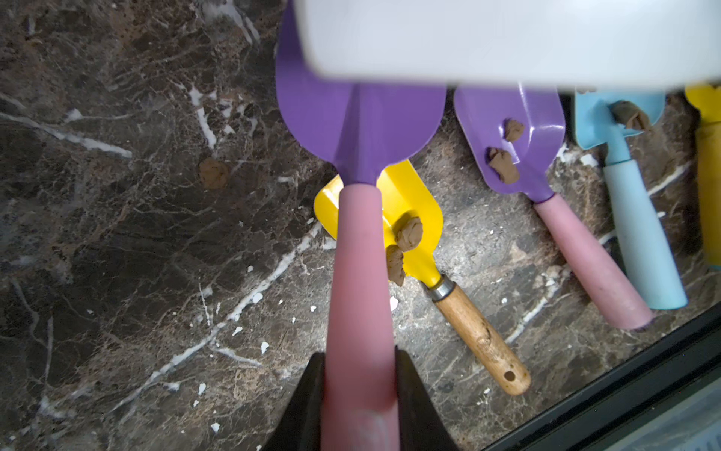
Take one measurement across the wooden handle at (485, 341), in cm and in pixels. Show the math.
True size ≈ 2.1 cm
Edge pixels: (473, 352), (497, 332)
Size in pixels = sqrt((497 - 473)^2 + (352 - 332)^2) = 31 px
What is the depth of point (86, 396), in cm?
18.3
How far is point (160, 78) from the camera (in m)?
0.170
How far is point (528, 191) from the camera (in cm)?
18.6
